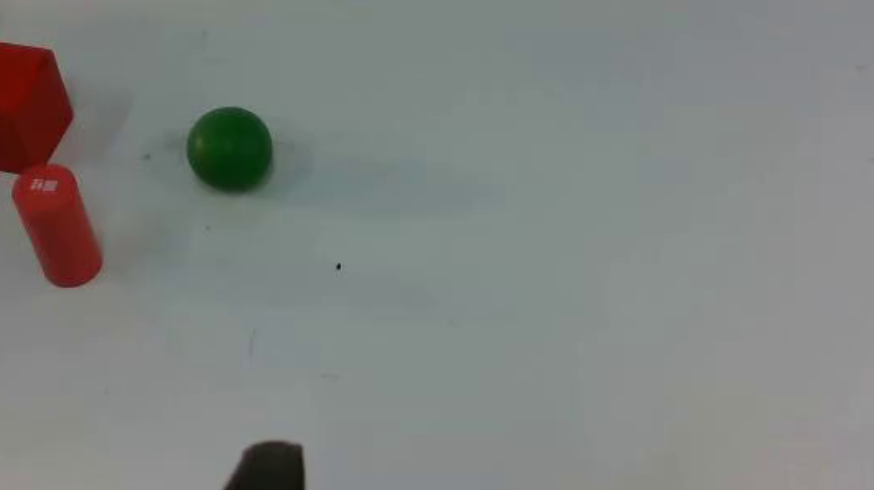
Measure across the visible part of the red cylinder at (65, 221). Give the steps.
Actual size ≈ 2.7 cm
Edge pixels: (30, 236), (86, 213)
Size in the image = √((86 − 30)² + (236 − 213)²) = 61 px
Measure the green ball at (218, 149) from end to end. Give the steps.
Actual size ≈ 4.3 cm
Edge pixels: (186, 149), (272, 149)
Size in the image = 272 − 186 = 86 px
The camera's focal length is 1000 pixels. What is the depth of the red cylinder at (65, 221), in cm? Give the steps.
Distance from the camera = focal length × actual size / size in the image = 1000 × 2.7 / 61 = 44.3 cm
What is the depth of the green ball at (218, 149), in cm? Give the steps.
Distance from the camera = focal length × actual size / size in the image = 1000 × 4.3 / 86 = 50.0 cm
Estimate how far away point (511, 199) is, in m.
0.52
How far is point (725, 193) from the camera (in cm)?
52.2
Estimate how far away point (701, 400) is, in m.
0.44
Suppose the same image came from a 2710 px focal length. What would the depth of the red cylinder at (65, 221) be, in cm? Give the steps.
Distance from the camera = focal length × actual size / size in the image = 2710 × 2.7 / 61 = 120.0 cm
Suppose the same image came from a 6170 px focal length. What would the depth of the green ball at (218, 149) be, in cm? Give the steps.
Distance from the camera = focal length × actual size / size in the image = 6170 × 4.3 / 86 = 308.5 cm
